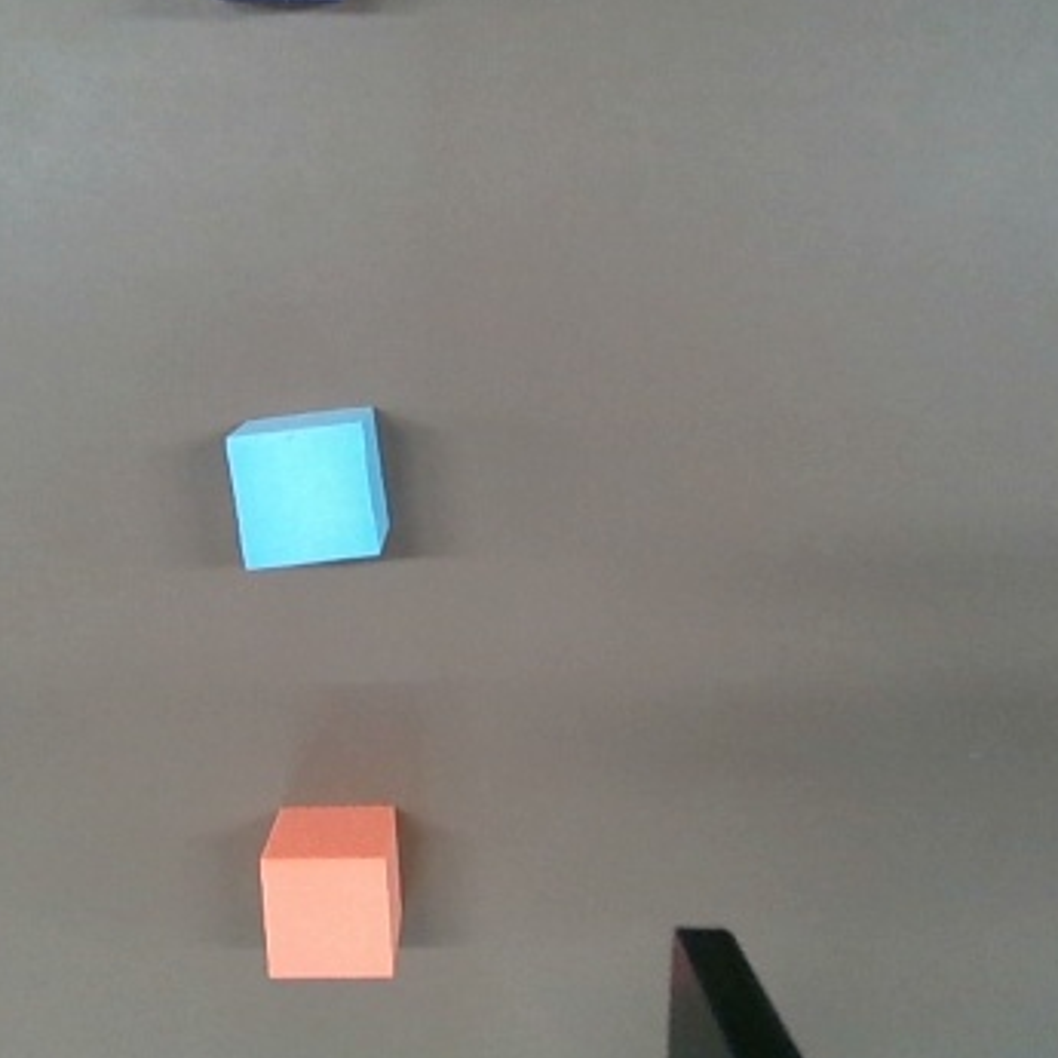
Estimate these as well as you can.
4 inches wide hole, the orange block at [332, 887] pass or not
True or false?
true
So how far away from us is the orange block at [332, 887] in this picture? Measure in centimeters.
The camera is 56.3 centimeters from the orange block at [332, 887].
